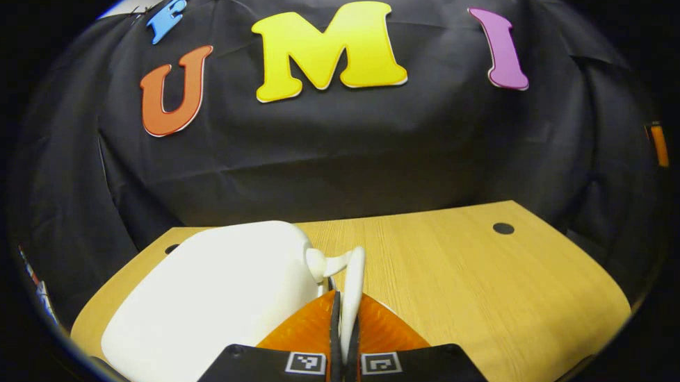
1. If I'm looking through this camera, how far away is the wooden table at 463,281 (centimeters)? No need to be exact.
29cm
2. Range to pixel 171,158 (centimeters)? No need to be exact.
49cm
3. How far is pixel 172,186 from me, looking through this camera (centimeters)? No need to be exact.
52cm
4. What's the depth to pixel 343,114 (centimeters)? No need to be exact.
44cm
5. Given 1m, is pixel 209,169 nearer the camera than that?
Yes
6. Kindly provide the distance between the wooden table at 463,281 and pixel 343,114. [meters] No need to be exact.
0.43m
